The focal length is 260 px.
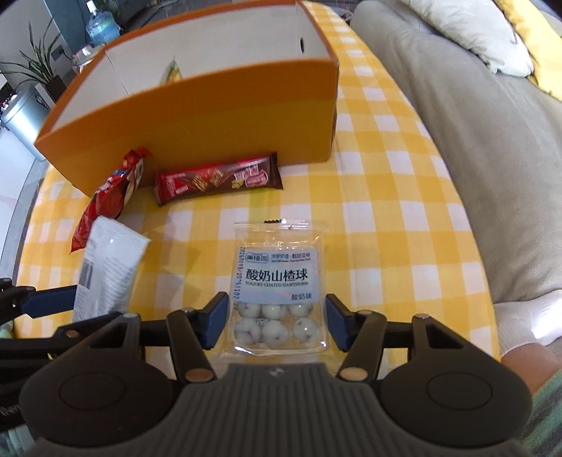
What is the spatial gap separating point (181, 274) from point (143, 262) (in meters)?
0.045

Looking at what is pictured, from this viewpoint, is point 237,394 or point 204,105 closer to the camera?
point 237,394

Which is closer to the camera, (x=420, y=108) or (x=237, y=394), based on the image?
(x=237, y=394)

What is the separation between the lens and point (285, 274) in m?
0.142

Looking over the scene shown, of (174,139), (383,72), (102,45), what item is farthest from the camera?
(102,45)

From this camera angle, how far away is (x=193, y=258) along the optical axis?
0.226 metres

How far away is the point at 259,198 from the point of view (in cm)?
24.4

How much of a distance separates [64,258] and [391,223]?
35.9 centimetres

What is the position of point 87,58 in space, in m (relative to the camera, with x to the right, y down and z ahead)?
(-1.335, -1.250, 1.147)

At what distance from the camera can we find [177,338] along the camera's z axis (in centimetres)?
7.4

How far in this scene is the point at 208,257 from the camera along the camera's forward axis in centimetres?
22.5

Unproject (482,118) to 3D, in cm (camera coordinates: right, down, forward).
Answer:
(34.8, -20.2, 31.3)

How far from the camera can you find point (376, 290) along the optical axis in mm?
200

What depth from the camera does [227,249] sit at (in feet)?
0.745

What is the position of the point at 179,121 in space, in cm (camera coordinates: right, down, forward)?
(-7.9, -9.3, 18.8)

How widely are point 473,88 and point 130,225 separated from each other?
0.589 metres

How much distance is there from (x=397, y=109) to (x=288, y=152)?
173mm

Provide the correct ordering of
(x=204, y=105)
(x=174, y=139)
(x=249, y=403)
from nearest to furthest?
(x=249, y=403) → (x=204, y=105) → (x=174, y=139)

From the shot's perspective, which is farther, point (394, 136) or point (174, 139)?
point (394, 136)

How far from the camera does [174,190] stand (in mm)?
241

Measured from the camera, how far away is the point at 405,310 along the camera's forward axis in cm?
19.1

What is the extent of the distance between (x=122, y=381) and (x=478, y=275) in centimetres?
27.2

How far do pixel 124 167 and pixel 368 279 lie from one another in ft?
0.744
